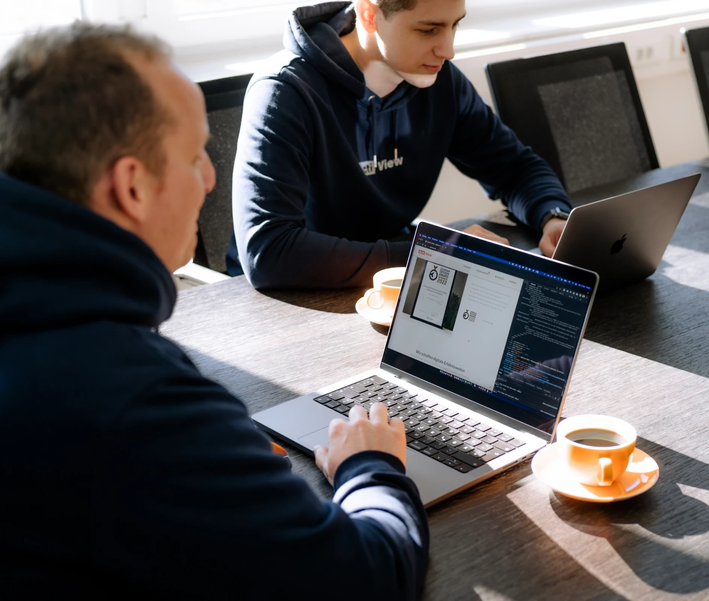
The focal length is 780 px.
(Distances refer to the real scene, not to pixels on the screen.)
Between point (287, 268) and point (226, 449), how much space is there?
0.81 metres

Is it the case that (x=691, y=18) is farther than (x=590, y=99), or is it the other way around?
(x=691, y=18)

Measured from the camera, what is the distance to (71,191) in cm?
59

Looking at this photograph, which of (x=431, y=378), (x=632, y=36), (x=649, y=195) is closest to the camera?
(x=431, y=378)

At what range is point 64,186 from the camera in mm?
593

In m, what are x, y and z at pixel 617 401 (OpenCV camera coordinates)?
(0.34, 0.13, 1.01)

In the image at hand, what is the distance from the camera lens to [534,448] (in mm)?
904

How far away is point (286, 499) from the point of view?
0.61 meters

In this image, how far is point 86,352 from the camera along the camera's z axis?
559mm

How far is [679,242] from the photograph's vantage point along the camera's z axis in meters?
1.55

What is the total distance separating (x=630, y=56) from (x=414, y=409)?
9.00 feet

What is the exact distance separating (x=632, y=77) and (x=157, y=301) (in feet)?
6.72

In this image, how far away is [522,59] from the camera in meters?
2.10

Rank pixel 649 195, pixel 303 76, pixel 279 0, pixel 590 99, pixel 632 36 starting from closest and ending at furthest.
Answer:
pixel 649 195 → pixel 303 76 → pixel 590 99 → pixel 279 0 → pixel 632 36

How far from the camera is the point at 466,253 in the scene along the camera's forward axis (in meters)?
1.01

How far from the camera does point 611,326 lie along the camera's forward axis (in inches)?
48.6

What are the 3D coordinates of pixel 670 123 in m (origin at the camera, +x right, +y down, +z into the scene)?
(1.47, -0.82, 3.64)

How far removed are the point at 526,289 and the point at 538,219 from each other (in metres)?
0.77

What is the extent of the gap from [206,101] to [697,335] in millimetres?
1179

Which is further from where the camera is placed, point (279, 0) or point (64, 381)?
point (279, 0)

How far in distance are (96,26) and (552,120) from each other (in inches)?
68.5

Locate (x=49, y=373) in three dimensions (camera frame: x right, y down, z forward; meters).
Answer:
(-0.21, 0.05, 0.55)
